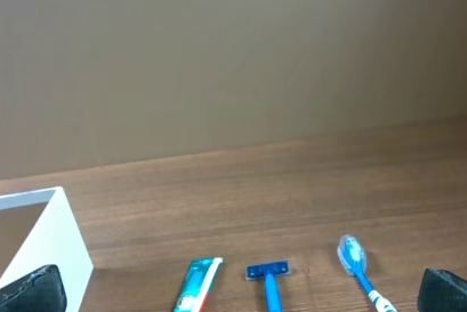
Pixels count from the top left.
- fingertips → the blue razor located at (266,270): 0.27 metres.
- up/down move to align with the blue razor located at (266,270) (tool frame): 0.18 metres down.
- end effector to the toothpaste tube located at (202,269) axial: 0.20 metres.
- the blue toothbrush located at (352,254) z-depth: 0.34 metres.
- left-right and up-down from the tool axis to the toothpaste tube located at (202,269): 0.05 metres left; 0.18 metres down.
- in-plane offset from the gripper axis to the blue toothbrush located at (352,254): 0.09 metres right; 0.16 metres down.
